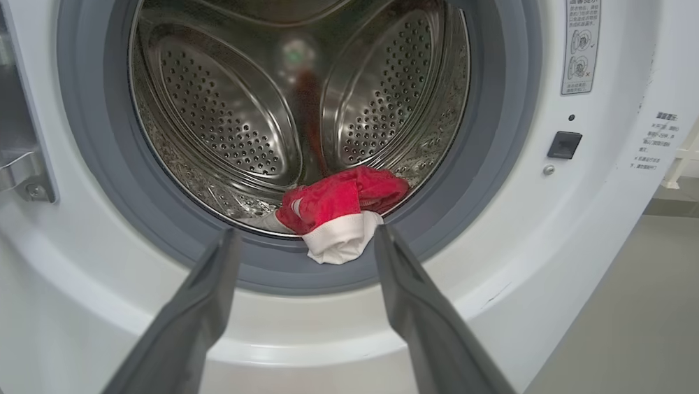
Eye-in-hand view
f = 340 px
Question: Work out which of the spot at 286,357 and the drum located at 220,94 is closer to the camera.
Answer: The spot at 286,357.

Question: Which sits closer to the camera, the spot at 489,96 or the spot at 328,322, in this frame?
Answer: The spot at 489,96.

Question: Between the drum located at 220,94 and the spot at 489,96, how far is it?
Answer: 0.459 meters.

